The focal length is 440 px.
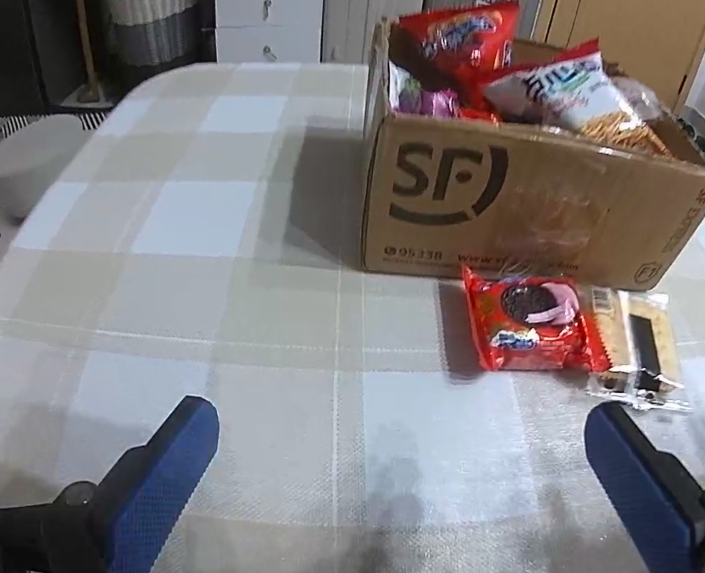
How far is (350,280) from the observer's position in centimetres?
26.6

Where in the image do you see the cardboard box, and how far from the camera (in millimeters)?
(528,198), 203 millimeters

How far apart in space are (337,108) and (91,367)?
338 mm

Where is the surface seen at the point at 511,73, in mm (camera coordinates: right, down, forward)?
(96, -133, 237)

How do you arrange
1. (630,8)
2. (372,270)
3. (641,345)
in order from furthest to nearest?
1. (630,8)
2. (372,270)
3. (641,345)

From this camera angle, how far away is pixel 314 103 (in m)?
0.435

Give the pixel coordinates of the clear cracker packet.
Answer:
(639, 352)

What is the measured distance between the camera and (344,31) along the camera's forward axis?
136.4cm

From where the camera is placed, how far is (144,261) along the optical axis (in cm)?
27.4

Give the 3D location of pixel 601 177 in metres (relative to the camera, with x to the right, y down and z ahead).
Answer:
(0.122, -0.054, 0.187)

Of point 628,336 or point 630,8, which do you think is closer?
point 628,336

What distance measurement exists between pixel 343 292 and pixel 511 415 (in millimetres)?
119

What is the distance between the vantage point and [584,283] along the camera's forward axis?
0.802ft

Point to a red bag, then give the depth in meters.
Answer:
[464,38], 0.257 meters

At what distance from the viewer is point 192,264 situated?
27.3 centimetres

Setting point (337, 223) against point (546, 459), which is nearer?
point (546, 459)

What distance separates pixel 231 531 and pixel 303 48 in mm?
1589

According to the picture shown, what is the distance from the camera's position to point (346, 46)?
140.8 centimetres

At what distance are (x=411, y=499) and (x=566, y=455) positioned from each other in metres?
0.079

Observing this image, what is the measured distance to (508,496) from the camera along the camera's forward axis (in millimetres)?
173

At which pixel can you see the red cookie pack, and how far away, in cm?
[528,324], 20.4 cm
